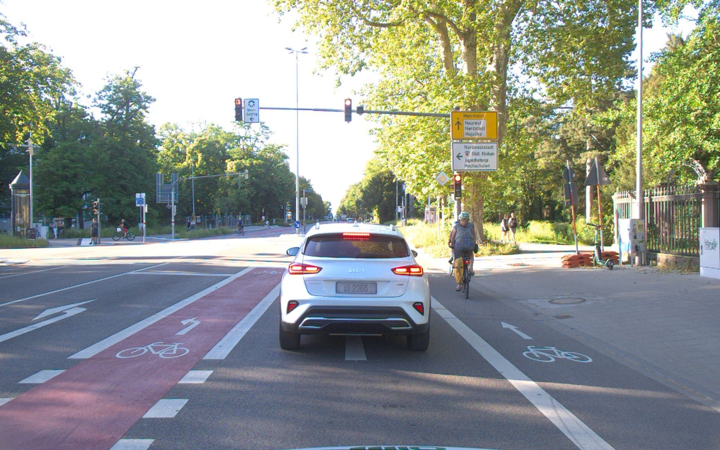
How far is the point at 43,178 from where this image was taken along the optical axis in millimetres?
58742

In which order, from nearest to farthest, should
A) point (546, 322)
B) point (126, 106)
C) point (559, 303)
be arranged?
point (546, 322) → point (559, 303) → point (126, 106)

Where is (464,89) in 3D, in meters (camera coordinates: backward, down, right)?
(-25.98, -5.41, 4.24)

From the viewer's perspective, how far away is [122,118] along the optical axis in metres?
62.1

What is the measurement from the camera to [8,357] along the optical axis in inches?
268

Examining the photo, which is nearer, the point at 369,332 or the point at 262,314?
the point at 369,332

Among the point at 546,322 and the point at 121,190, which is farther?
the point at 121,190

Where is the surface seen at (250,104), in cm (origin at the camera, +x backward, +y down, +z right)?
(-2320, -428, -443)

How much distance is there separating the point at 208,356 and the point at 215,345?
654mm

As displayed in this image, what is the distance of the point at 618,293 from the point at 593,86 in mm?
14246

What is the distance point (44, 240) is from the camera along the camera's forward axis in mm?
45539

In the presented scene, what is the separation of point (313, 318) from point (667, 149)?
13946 millimetres

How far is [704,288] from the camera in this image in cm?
1160

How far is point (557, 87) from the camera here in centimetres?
2230

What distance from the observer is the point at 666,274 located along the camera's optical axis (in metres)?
14.1

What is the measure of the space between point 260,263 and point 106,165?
150 ft

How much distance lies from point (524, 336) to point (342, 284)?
3.08m

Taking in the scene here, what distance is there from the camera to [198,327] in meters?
8.75

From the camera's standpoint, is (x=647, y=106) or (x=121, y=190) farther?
(x=121, y=190)

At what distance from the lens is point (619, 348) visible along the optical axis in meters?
7.62

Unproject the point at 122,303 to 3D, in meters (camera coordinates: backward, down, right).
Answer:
(-11.06, 1.43, -4.45)

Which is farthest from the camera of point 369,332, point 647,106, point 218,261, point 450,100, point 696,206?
point 450,100

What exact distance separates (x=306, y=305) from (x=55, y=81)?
62.0 ft
